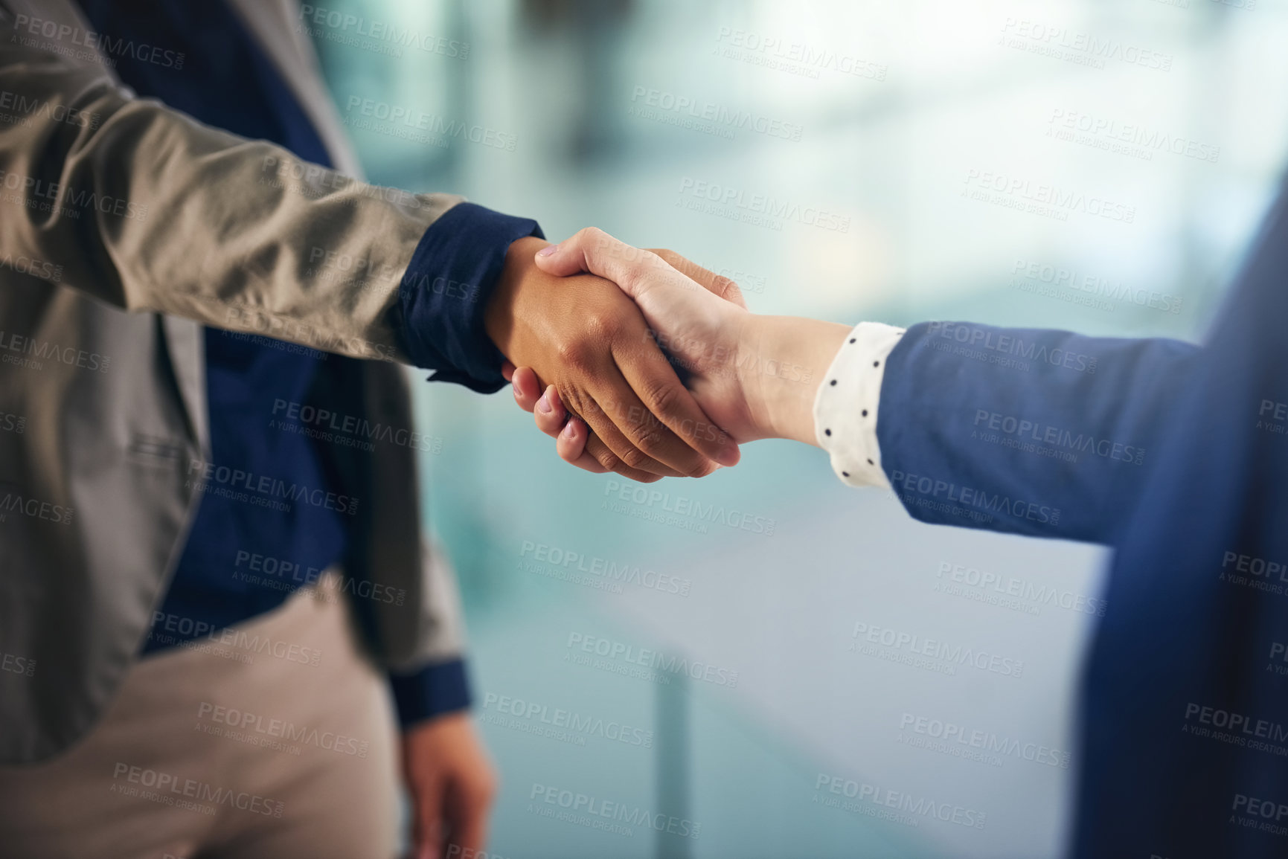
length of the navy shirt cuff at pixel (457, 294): 3.9 in.
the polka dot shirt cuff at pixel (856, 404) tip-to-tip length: 3.6 in.
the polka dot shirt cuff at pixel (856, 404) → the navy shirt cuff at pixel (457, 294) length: 8.9 in.
